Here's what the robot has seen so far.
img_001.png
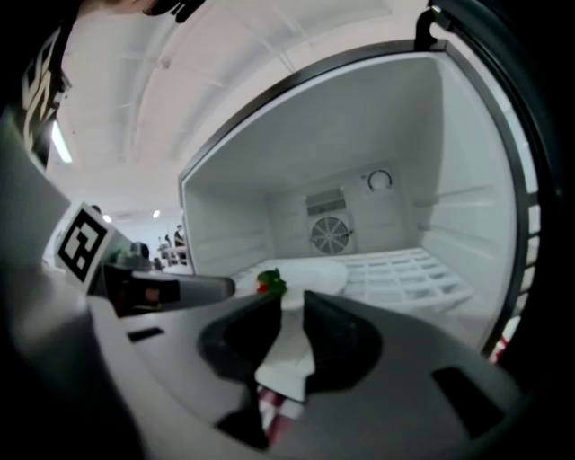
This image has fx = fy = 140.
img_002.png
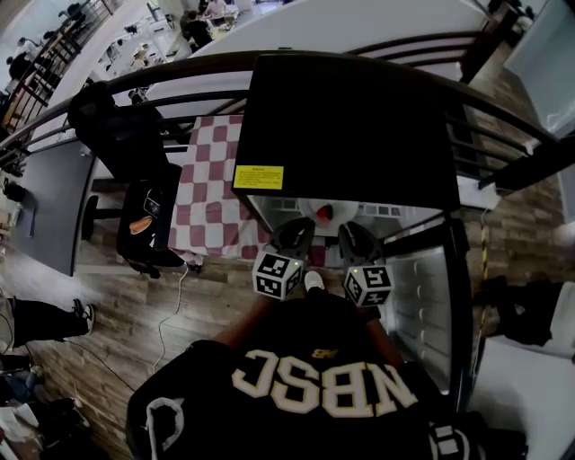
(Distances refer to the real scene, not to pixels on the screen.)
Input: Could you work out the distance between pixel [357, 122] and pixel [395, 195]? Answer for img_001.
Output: My estimate is 6.6 inches.
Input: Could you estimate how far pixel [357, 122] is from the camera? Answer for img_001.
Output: That's 4.6 inches.
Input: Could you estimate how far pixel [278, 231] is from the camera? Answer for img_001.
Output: It's 14.1 inches away.
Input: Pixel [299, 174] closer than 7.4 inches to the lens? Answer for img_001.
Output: no
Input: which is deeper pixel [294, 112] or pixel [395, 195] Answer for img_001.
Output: Pixel [395, 195] is more distant.
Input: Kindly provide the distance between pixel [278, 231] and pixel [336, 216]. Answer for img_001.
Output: 6.2 inches
